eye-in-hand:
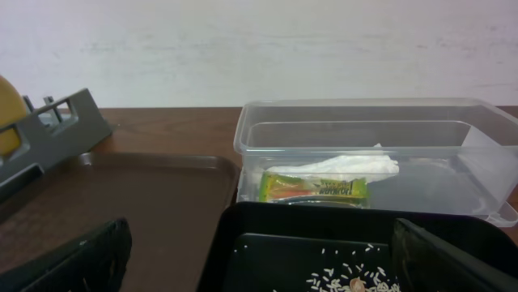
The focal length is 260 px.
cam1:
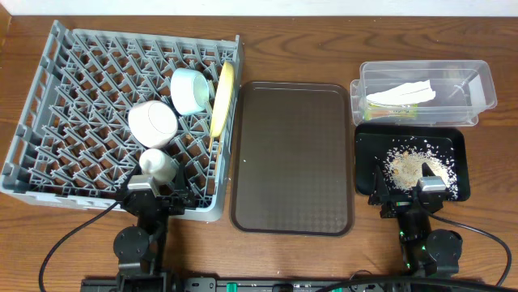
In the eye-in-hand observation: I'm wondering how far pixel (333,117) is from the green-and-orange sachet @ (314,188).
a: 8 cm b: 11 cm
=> b
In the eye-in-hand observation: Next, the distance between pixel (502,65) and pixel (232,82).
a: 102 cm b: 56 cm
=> b
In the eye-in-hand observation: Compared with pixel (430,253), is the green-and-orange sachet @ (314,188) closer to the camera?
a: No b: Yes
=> a
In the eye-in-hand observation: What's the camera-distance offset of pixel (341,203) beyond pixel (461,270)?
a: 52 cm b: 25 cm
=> b
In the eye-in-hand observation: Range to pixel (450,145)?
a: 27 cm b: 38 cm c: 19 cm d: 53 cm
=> b
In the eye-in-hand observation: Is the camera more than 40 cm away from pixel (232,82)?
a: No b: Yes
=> b
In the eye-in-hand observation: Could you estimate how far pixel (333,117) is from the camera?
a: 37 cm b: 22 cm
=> a
